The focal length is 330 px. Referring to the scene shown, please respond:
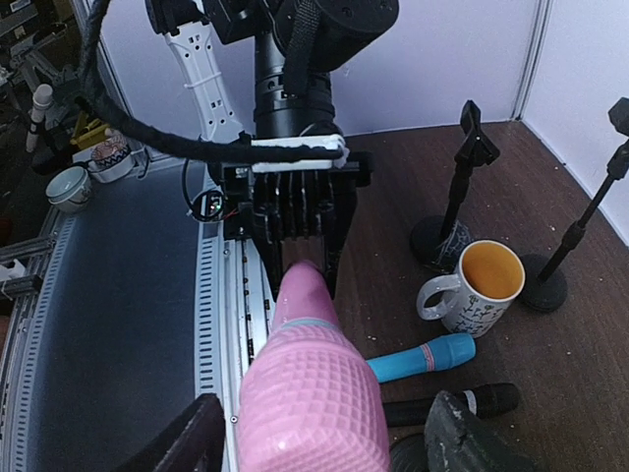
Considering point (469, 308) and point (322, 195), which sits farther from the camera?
point (469, 308)

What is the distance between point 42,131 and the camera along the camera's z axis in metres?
0.604

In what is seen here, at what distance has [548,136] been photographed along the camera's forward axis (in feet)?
2.329

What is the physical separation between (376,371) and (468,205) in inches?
14.43

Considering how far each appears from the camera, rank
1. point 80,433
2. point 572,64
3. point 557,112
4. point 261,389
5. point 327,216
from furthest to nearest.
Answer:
point 557,112
point 572,64
point 80,433
point 327,216
point 261,389

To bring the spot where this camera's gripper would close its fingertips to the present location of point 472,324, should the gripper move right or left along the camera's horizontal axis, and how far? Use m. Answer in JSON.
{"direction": "right", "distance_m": 0.193}

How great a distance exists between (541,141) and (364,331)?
692mm

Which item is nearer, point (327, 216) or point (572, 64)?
point (327, 216)

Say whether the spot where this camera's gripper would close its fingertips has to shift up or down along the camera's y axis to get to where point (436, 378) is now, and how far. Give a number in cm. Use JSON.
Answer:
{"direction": "down", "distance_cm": 13.7}

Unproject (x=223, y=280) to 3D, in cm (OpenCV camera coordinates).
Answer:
(-15.3, 7.5, 51.3)

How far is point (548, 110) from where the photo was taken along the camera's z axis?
68.7cm

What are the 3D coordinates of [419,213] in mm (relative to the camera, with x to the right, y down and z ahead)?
(178, -36, 579)

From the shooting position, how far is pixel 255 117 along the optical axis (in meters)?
0.224

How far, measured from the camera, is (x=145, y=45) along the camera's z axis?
538mm

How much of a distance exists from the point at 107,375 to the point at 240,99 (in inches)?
23.15

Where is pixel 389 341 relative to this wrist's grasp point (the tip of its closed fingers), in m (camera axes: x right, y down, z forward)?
(0.095, 0.094, 0.344)

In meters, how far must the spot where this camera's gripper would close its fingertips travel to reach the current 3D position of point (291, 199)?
0.083

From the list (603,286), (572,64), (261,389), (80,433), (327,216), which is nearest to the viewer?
(261,389)

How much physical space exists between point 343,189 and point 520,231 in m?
0.486

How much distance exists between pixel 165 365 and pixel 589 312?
67.7 cm

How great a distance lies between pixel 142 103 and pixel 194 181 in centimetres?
22.2

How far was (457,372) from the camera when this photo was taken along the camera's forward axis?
397 mm

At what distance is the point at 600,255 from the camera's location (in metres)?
0.484

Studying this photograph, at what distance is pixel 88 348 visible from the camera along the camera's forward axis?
43.9cm

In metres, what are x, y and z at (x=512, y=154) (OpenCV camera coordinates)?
(0.453, -0.185, 0.679)

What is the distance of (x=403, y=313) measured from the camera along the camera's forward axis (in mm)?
461

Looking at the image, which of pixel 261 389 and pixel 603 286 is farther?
pixel 603 286
